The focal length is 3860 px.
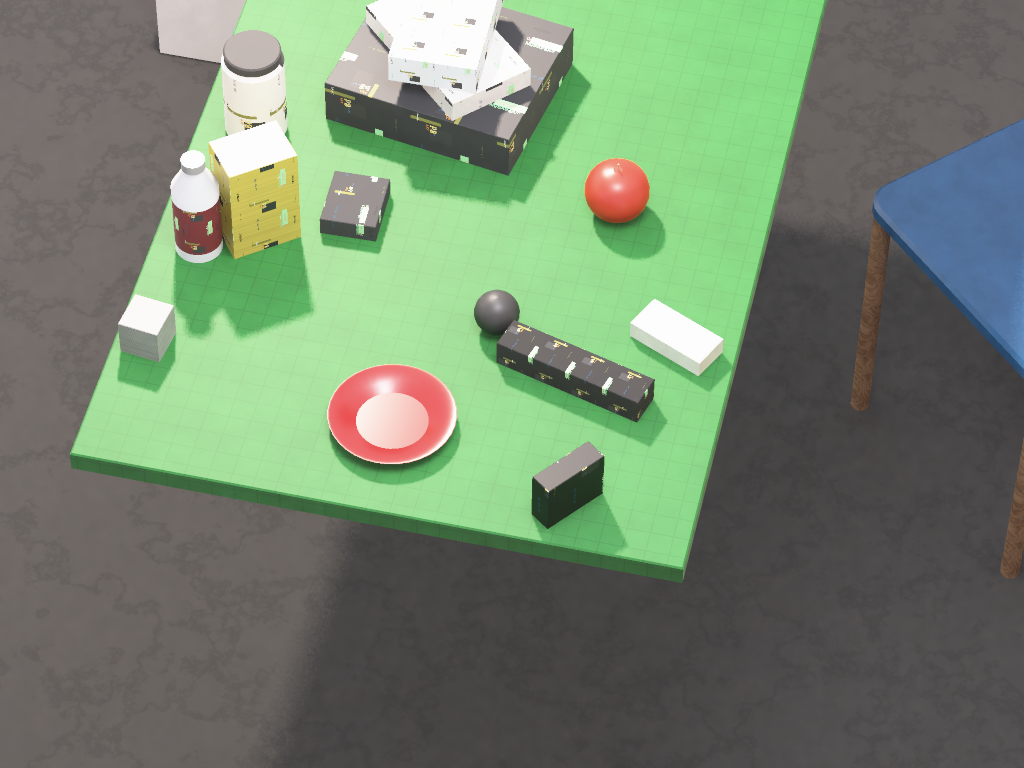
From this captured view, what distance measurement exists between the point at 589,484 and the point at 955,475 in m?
1.390

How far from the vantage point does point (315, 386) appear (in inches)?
185.60

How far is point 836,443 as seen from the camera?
5.877 meters

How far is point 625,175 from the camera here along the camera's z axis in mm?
4844

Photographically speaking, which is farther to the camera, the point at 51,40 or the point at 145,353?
the point at 51,40

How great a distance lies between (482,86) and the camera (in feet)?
16.102

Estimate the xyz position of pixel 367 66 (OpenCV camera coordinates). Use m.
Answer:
(-0.186, -0.409, 4.973)

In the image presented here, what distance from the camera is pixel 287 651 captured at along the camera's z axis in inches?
221.06

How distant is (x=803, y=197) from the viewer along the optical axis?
20.353ft

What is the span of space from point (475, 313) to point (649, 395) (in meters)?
0.243

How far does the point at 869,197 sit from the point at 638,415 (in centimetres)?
162.2

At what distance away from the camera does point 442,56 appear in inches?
192.11

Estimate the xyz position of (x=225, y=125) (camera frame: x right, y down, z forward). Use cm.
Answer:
(-37.0, -33.3, 497.5)

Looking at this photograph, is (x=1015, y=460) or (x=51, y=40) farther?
(x=51, y=40)

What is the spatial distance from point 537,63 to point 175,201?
53.0cm

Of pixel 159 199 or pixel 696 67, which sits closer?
pixel 696 67

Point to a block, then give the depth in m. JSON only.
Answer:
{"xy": [147, 328], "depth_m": 4.703}

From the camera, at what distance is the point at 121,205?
20.260 ft
